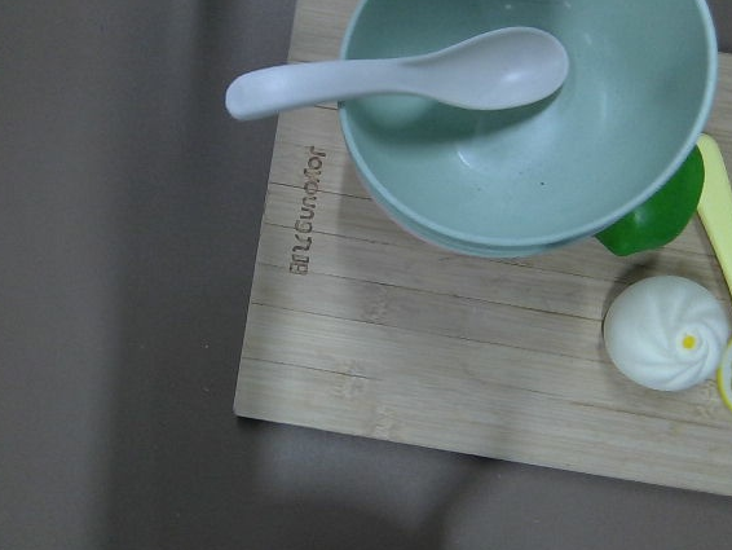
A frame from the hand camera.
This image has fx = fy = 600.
pixel (642,114) depth (from camera): 24.8 cm
estimated depth of pixel (658,135): 23.2 cm
pixel (286,487) depth value: 35.0 cm
pixel (274,364) observed depth: 34.1 cm
distance camera to pixel (502,240): 22.4 cm
camera range to pixel (87,102): 33.8 cm
